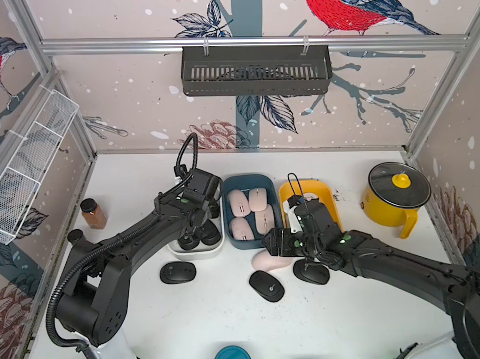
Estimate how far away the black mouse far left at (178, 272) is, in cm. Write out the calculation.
Actual size ≈ 9.7 cm
Endpoints: (160, 272), (196, 272)
Size in the image = 196 − 160 = 36 px
Focal length ≈ 340 px
Distance = focal length × actual size / size in the image = 340 × 9.7 / 36 = 91.6 cm
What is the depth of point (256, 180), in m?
1.077
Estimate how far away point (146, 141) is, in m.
1.247
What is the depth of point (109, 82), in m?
1.068
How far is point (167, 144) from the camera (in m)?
1.262
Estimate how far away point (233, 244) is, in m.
0.984
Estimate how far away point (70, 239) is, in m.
0.892
